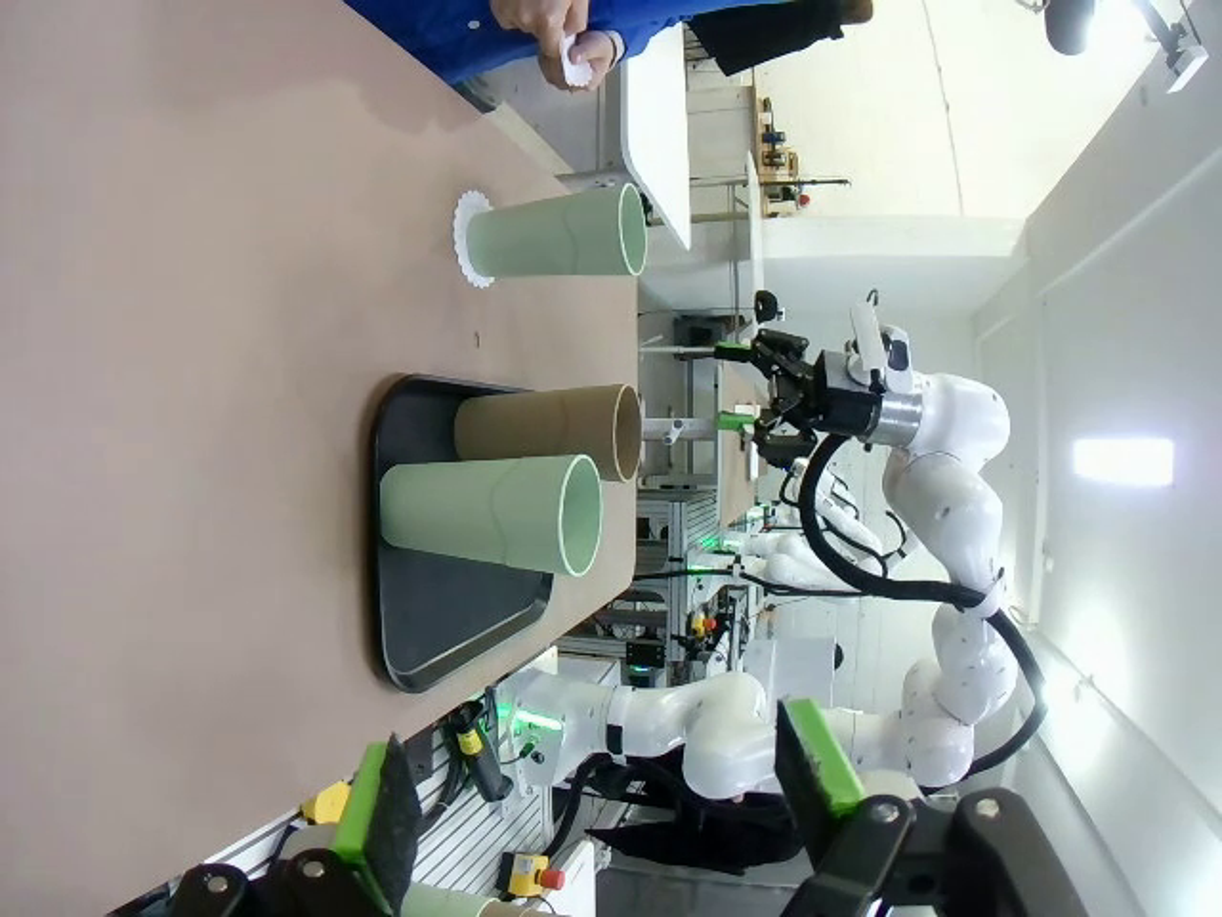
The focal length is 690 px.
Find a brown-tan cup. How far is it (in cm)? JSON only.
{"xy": [569, 421], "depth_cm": 56.6}
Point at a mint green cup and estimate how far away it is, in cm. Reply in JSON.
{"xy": [527, 514], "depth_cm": 43.5}
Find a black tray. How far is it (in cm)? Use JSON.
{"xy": [443, 610], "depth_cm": 60.7}
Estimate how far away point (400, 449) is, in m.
0.53
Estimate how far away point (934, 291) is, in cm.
410.4
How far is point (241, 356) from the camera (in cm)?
36.4
